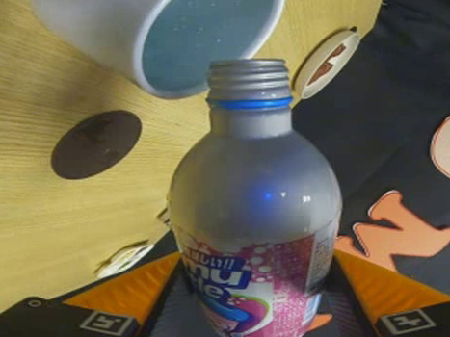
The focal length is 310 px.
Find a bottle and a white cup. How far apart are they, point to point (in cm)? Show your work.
Bottle: at (252, 187), depth ≈ 9.7 cm
White cup: at (149, 2), depth ≈ 9.0 cm
Gap across the image ≈ 7.7 cm
Depth gap = 9.7 − 9.0 = 0.7 cm
Total distance = √(gap across the image² + depth gap²) = √(7.7² + 0.7²) = 7.7 cm
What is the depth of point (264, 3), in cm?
15.1
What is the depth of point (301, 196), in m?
0.099
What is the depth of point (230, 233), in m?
0.097
